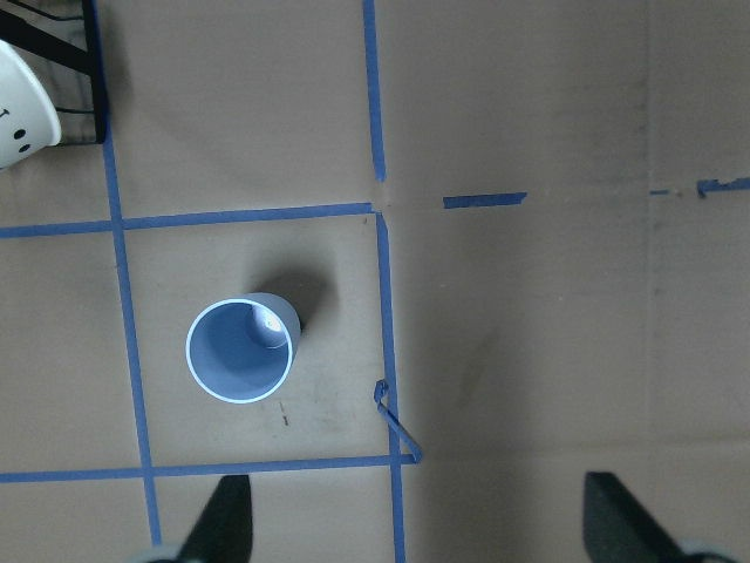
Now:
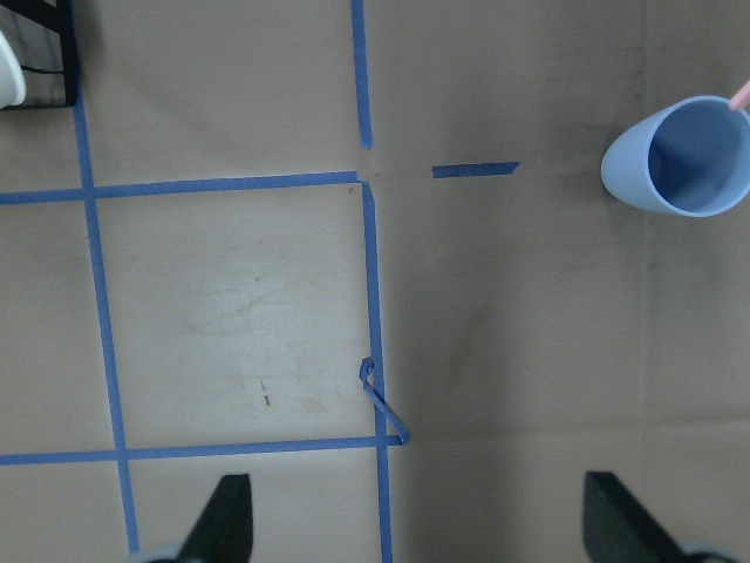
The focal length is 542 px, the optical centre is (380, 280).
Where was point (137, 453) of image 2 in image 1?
[163, 470]
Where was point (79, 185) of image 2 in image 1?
[108, 217]
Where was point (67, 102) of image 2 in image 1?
[97, 140]
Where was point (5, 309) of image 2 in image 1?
[38, 334]
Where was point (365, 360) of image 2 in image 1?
[379, 382]
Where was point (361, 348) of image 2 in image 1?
[376, 371]
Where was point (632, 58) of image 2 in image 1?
[635, 92]
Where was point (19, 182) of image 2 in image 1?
[52, 214]
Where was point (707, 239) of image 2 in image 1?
[710, 266]
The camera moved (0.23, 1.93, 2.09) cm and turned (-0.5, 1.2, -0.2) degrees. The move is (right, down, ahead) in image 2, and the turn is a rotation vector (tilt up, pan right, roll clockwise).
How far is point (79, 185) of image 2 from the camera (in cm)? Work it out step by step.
In image 1: (108, 217)
Lens distortion: small
Corrected for the turn = (108, 217) rotated by (0.5, -1.2, 0.2) degrees = (94, 211)
Parallax in y = 211 − 185 = 26 px
Pixels from centre = 211 − 280 = -69 px
Depth = (focal length × move down − pixels from centre × move ahead) / parallax = (542 × 1.93 − (-69) × 2.09) / 26 = (1046.06 − (-144.21)) / 26 = 1190.27 / 26 = 45.8 cm
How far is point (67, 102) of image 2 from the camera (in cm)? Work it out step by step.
In image 1: (97, 140)
Lens distortion: small
Corrected for the turn = (97, 140) rotated by (0.5, -1.2, 0.2) degrees = (82, 132)
Parallax in y = 132 − 102 = 30 px
Pixels from centre = 132 − 280 = -148 px
Depth = (focal length × move down − pixels from centre × move ahead) / parallax = (542 × 1.93 − (-148) × 2.09) / 30 = (1046.06 − (-309.32)) / 30 = 1355.38 / 30 = 45.2 cm
